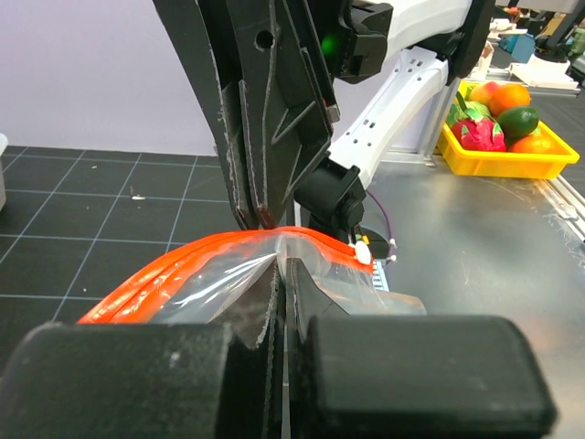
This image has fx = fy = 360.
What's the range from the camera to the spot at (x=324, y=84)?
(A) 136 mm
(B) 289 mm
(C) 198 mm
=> (C) 198 mm
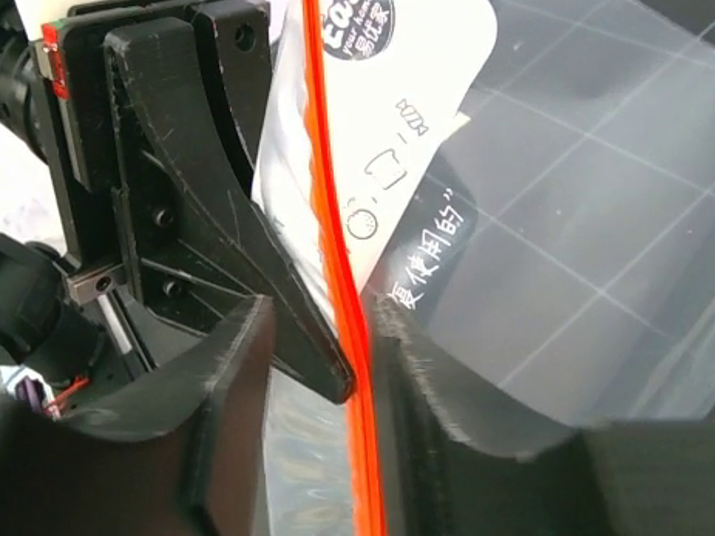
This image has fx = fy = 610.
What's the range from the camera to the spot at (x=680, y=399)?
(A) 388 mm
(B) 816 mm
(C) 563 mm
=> (A) 388 mm
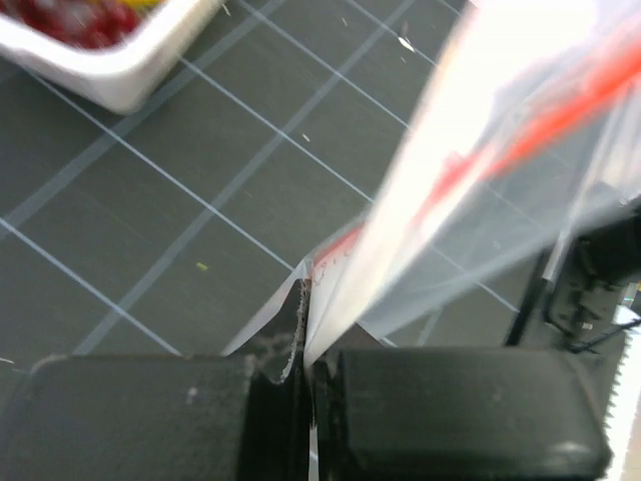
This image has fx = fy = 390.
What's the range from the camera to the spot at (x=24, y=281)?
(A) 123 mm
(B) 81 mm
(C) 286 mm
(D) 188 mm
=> (C) 286 mm
